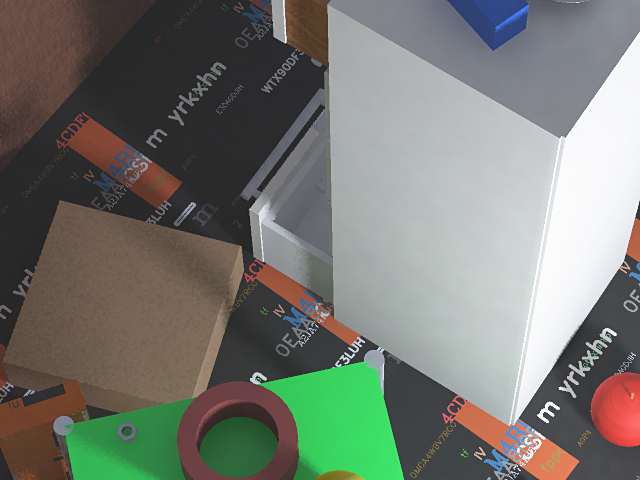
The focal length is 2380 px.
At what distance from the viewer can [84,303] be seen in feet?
8.113

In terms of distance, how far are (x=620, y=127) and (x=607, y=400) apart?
1.443 feet

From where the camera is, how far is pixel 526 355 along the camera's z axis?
230.2 centimetres

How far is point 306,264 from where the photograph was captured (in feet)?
8.150

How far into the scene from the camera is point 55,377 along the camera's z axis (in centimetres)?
244.6

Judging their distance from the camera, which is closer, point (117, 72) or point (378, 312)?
point (378, 312)

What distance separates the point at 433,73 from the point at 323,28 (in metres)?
0.128

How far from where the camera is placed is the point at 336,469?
2.219 m

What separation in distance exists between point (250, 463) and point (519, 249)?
338 millimetres

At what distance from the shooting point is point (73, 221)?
251.1 cm

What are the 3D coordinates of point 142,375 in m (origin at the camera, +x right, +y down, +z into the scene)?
(-0.182, 0.139, 2.440)

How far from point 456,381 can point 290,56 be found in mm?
439

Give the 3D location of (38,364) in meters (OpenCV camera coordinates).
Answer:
(-0.289, 0.128, 2.446)

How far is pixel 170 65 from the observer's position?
104.80 inches

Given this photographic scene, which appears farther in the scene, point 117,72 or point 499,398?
point 117,72

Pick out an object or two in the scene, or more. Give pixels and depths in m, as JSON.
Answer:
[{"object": "nut", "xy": [125, 427], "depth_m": 2.233}]

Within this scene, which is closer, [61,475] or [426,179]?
[426,179]

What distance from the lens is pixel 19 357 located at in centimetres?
244.9
